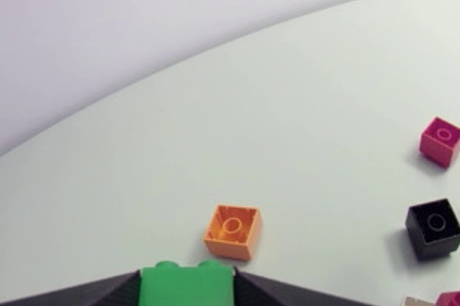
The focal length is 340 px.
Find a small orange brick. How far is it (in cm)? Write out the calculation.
Position in the image: (232, 236)
Endpoints: (207, 228), (259, 235)
Span in pixels = sqrt((259 - 207)^2 + (235 - 228)^2) = 52 px
Real span ≈ 3.7 cm
Distance from the camera = focal length * real span / span in pixels = 340 * 3.7 / 52 = 24.2 cm
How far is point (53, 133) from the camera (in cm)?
48.0
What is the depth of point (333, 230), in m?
0.222
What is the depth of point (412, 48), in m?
0.335
